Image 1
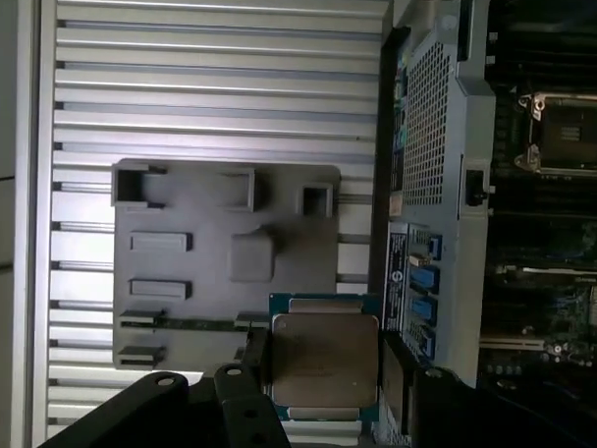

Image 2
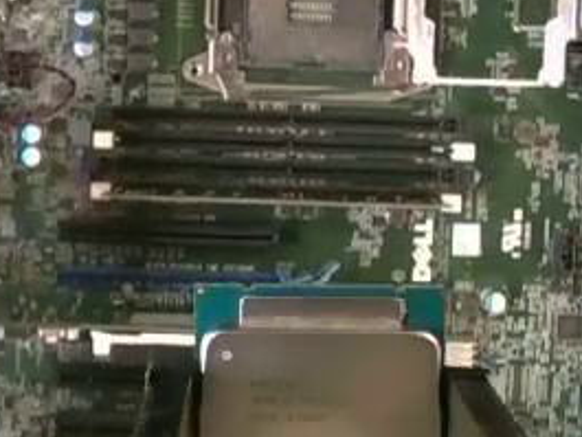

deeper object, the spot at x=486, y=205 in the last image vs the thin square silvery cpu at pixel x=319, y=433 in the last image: The spot at x=486, y=205 in the last image
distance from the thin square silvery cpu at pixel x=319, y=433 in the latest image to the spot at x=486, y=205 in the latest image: 22.6 cm
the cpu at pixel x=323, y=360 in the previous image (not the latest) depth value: 15.6 cm
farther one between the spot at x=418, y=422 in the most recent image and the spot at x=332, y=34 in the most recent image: The spot at x=332, y=34 in the most recent image
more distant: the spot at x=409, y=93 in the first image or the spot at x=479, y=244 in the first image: The spot at x=409, y=93 in the first image
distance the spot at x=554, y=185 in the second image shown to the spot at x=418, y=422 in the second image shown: 23.2 cm
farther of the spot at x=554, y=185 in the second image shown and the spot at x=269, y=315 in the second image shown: The spot at x=554, y=185 in the second image shown
